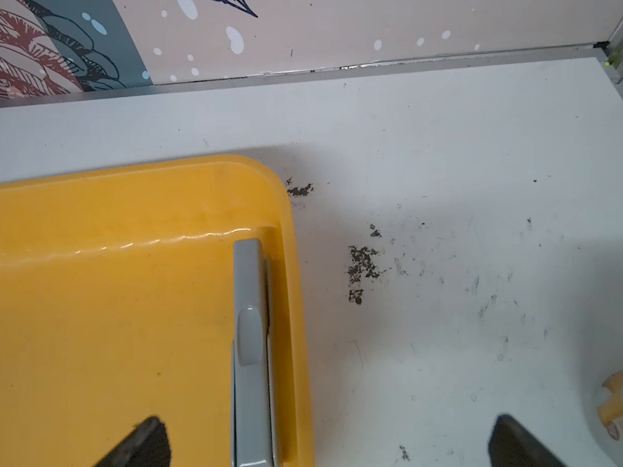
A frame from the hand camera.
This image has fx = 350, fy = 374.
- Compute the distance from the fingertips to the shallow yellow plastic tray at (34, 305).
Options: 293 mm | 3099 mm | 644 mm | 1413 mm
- 293 mm
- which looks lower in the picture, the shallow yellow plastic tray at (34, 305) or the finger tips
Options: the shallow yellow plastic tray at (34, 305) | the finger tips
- the finger tips
